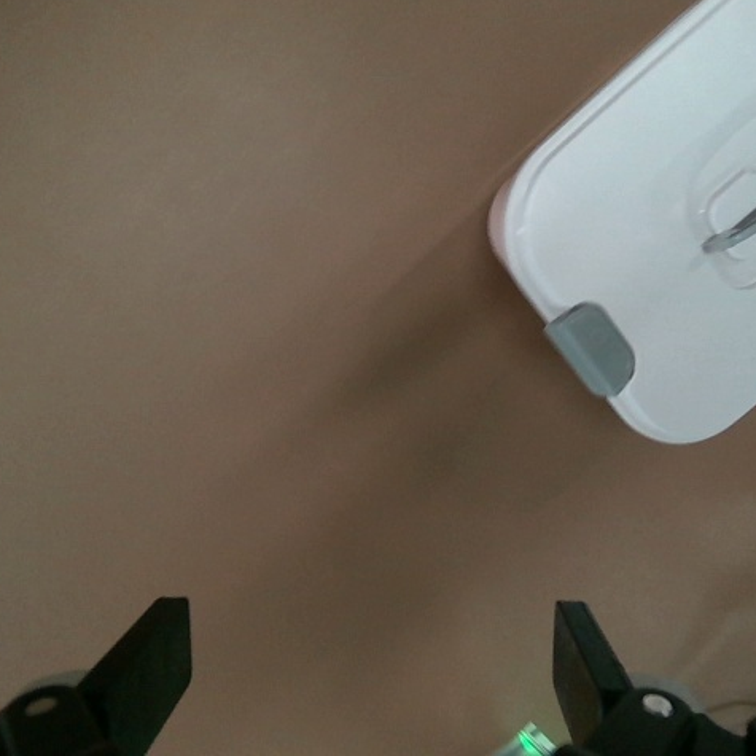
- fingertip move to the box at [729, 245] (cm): right 21.2, then up 12.8, then forward 24.1
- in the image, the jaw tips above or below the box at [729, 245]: below
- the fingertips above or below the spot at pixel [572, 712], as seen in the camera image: above
